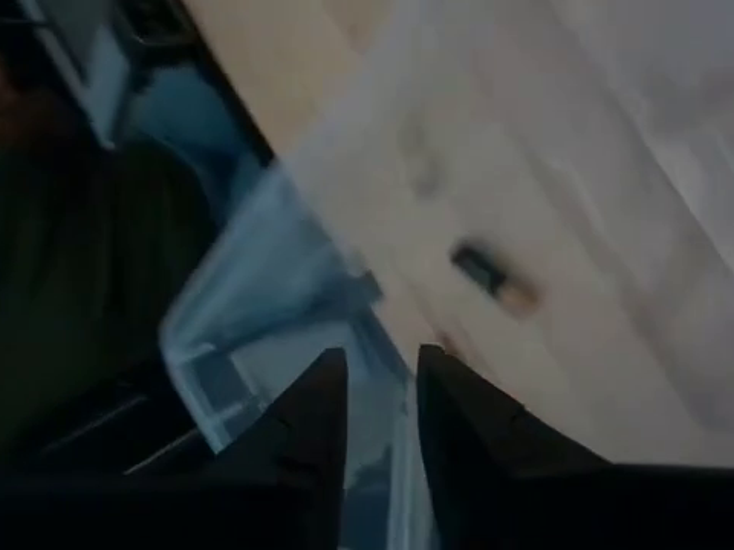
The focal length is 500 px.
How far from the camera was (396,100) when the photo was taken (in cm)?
27.3

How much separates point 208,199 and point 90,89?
1.369 ft

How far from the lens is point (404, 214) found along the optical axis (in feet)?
0.980

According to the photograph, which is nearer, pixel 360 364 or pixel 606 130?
pixel 606 130

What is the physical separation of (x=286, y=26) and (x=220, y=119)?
424 millimetres

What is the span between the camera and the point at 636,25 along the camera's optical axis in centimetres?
19.4

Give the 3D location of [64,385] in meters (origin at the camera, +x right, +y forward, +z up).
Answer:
(-0.338, 0.526, -0.124)

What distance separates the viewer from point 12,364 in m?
0.494

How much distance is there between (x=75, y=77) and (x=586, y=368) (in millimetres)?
2671

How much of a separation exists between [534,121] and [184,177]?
0.570 m

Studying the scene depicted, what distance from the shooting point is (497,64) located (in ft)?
0.761

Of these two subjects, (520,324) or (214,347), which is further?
(520,324)

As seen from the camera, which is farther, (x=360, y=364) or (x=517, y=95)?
(x=360, y=364)

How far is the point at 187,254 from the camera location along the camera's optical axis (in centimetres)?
63.5

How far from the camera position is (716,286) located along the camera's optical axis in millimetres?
210

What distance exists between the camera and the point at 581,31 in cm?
20.6

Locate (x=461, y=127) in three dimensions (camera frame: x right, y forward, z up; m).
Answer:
(0.047, 0.255, 0.074)

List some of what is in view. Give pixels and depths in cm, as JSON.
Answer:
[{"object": "dark battery", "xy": [493, 275], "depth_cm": 27.0}]
